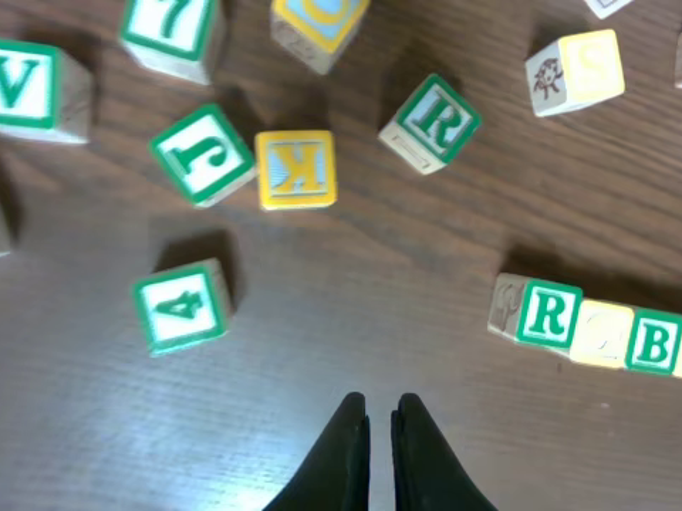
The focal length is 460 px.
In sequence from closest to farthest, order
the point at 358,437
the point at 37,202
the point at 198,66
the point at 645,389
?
the point at 358,437, the point at 198,66, the point at 37,202, the point at 645,389

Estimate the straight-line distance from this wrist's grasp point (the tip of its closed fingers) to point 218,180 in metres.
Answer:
0.12

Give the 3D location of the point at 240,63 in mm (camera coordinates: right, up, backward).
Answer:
(-45, 87, -213)

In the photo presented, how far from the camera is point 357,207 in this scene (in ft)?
0.73

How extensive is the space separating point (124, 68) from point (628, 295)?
278 mm

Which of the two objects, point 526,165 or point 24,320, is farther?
point 526,165

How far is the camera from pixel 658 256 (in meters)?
0.25

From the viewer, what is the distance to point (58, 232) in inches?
8.20

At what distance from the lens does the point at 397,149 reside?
0.721 ft

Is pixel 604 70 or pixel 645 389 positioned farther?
pixel 645 389

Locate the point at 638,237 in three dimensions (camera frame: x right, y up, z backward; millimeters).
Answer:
(166, 10, -244)

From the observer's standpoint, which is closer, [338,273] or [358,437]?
[358,437]

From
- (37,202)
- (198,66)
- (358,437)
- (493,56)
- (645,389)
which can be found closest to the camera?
(358,437)

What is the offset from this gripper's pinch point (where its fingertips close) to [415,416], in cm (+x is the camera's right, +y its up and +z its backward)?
(0.7, 0.6, 1.5)

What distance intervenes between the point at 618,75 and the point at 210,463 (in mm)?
265

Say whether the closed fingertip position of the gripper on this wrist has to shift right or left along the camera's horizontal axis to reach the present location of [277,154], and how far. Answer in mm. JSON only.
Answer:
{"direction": "left", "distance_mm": 31}

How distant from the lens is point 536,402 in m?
0.24

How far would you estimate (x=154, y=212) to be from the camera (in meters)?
0.21

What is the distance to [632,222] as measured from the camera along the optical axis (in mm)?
243

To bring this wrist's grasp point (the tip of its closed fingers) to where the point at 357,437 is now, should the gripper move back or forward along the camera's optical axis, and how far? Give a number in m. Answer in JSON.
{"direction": "back", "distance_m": 0.021}

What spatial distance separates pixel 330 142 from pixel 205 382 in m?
0.12

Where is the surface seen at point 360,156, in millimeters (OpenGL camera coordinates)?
(10, 47, -222)

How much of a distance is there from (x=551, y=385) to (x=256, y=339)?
0.16 metres

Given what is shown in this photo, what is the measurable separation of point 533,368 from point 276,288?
0.14 metres

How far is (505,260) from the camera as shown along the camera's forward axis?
0.23 m

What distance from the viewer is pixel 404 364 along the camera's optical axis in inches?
9.13

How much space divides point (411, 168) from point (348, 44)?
65mm
